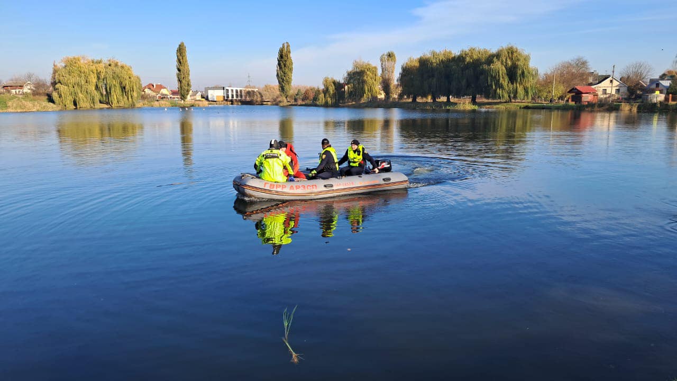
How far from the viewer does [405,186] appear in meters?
13.5

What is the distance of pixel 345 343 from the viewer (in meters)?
5.26

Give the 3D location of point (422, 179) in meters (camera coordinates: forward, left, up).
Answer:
(15.14, -2.87, 0.37)

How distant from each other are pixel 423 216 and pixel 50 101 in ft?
239

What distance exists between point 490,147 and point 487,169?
720 centimetres

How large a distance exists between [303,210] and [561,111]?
58.2 m

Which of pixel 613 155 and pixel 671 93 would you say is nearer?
pixel 613 155

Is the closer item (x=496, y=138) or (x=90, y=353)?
(x=90, y=353)

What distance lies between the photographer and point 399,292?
21.5 feet

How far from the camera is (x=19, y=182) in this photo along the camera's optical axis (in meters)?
14.6

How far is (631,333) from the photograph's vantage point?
5410mm

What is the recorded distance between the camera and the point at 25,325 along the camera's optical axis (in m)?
5.76

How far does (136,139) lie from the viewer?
28359 mm

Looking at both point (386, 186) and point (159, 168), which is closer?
point (386, 186)

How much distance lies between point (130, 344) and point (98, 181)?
1097 cm

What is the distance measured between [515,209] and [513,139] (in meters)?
17.5

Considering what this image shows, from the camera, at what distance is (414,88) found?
74.6 meters

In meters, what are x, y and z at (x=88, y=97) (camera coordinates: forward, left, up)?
(63.03, 35.63, 13.31)

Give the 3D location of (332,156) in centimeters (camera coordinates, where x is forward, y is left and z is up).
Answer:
(1272, 16, 97)

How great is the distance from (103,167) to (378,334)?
15604 millimetres

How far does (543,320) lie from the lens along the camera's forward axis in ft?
18.9

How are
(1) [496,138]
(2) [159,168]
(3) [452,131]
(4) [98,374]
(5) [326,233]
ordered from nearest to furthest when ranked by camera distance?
(4) [98,374]
(5) [326,233]
(2) [159,168]
(1) [496,138]
(3) [452,131]

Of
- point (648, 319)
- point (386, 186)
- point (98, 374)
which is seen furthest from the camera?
point (386, 186)
